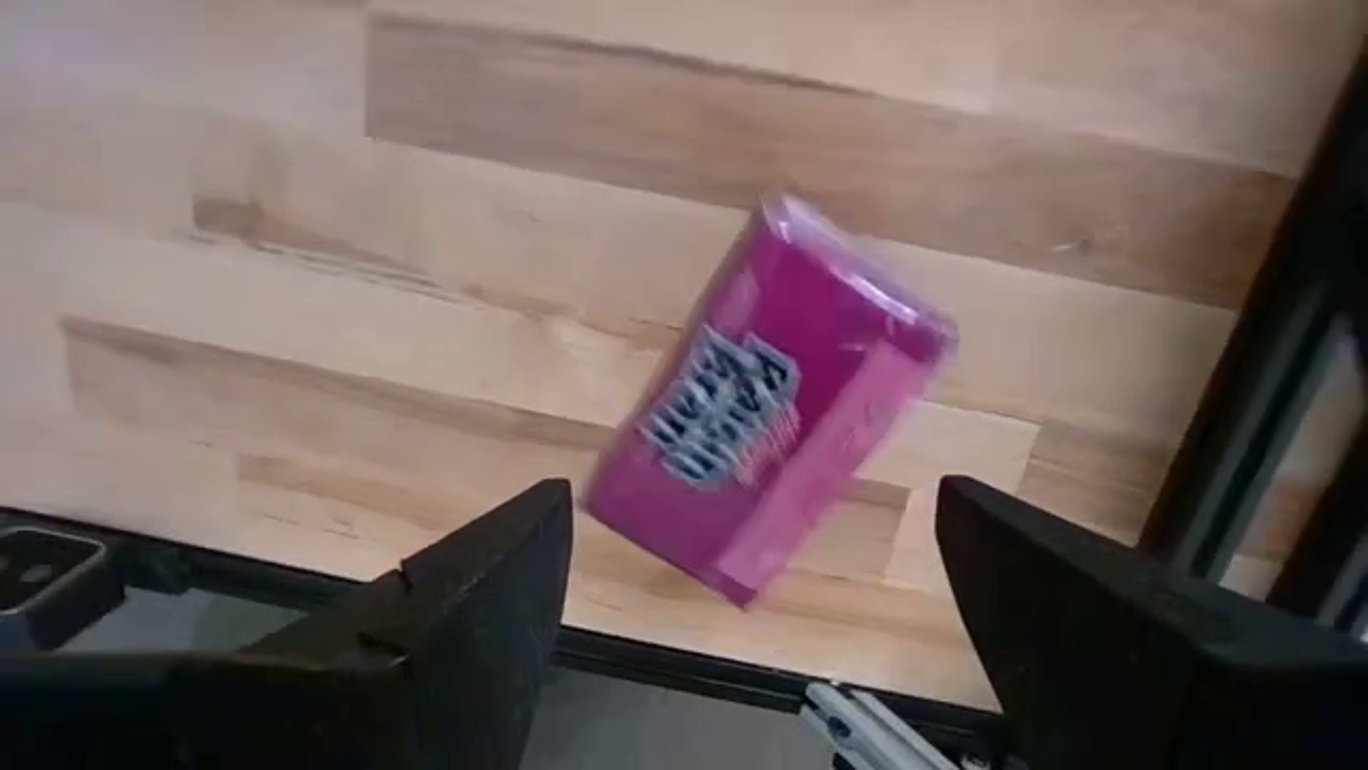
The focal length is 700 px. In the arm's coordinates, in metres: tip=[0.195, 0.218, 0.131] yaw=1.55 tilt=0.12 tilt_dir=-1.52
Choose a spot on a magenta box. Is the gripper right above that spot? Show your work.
Magenta box: pixel (809, 351)
Going straight down, the gripper lands at: (767, 443)
Error right in the picture ≈ 0.007 m
Error up in the picture ≈ 0.018 m
Picture right, in the arm's axes = (cos(yaw), sin(yaw)) = (cos(1.55), sin(1.55)) = (0.021, 1.000)
Picture up, in the arm's axes = (-sin(yaw), cos(yaw)) = (-1.000, 0.021)
Move = error right × picture right + error up × picture up = 0.007 × (0.021, 1.000) + 0.018 × (-1.000, 0.021) = (-0.018, 0.007) m
Target = tip + move = (0.195, 0.218) + (-0.018, 0.007) = (0.177, 0.225) m
Length of the move = √((-0.018)² + 0.007²) = 0.019 m
Lined up (within 0.02 m)? 0.019 < 0.02, so yes
